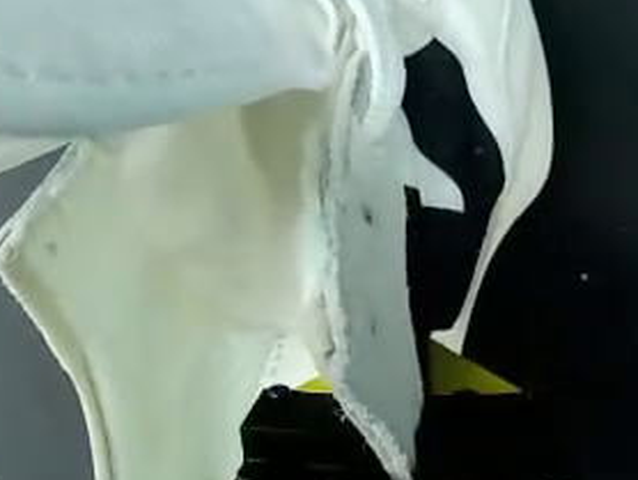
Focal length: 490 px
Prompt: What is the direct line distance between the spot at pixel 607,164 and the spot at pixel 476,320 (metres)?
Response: About 0.078 m.

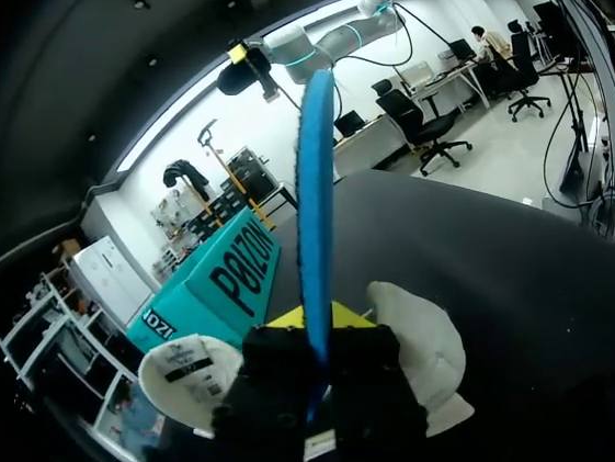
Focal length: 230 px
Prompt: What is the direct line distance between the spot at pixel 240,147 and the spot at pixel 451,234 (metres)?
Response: About 3.053 m.

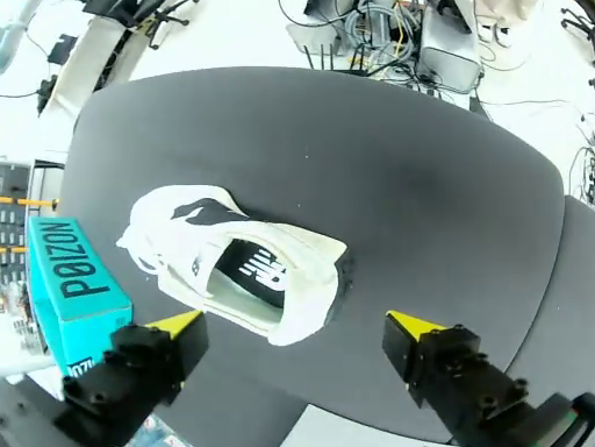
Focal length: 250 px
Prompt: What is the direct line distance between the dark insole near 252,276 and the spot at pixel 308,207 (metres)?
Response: About 0.089 m.

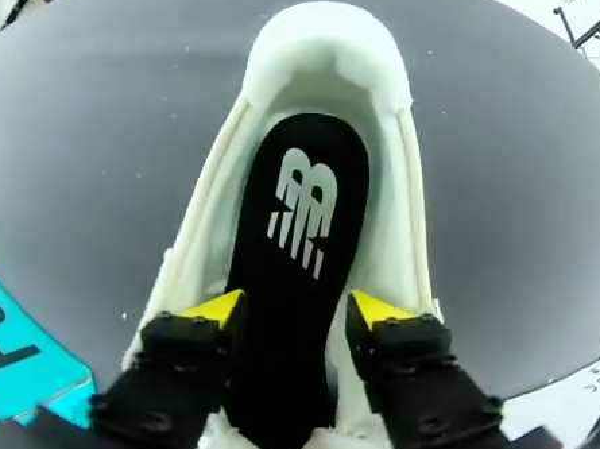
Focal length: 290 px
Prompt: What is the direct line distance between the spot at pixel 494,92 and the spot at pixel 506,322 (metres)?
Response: About 0.183 m.

